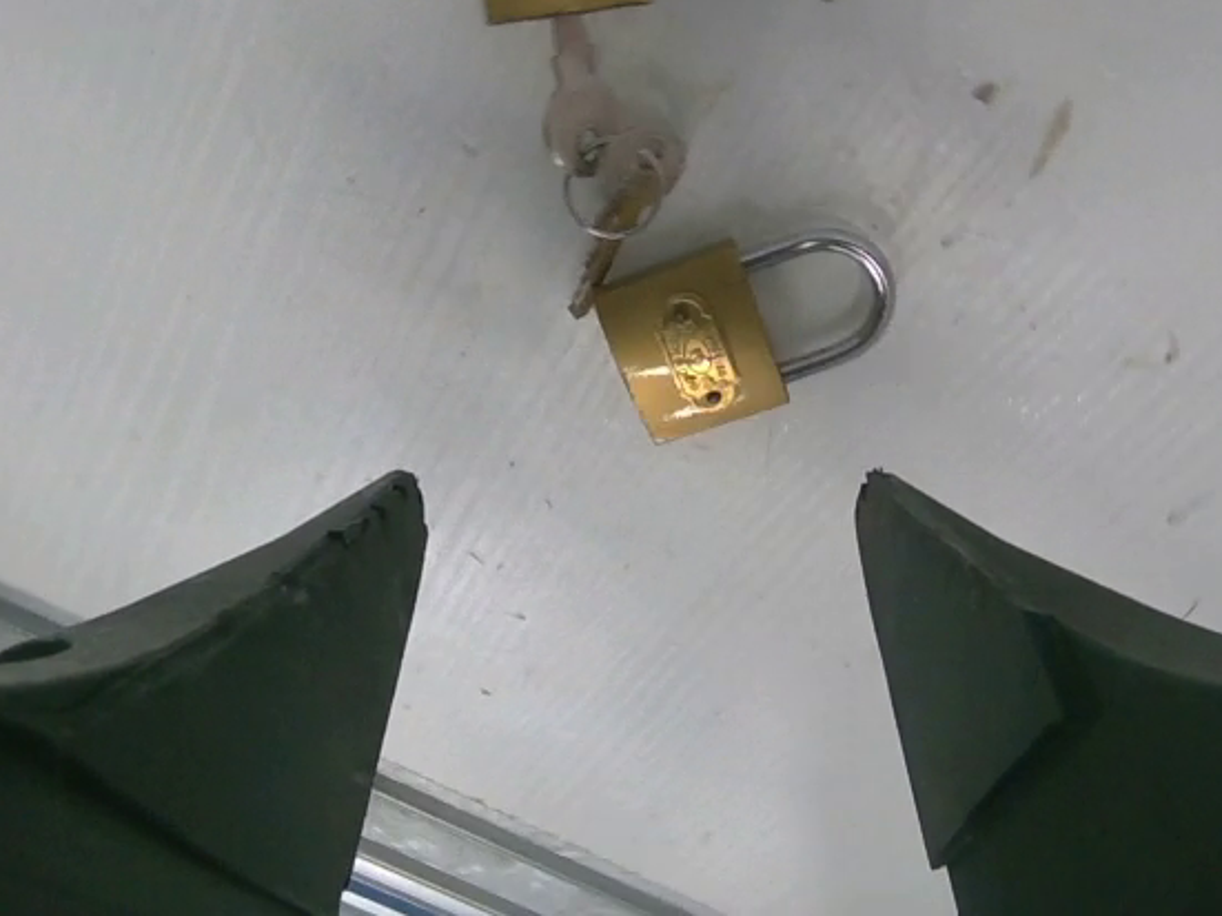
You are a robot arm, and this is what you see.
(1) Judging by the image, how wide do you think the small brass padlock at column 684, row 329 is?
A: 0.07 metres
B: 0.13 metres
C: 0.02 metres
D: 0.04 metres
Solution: D
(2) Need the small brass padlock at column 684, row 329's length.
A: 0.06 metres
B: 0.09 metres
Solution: A
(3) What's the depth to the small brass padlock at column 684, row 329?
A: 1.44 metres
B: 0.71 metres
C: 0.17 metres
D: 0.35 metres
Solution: C
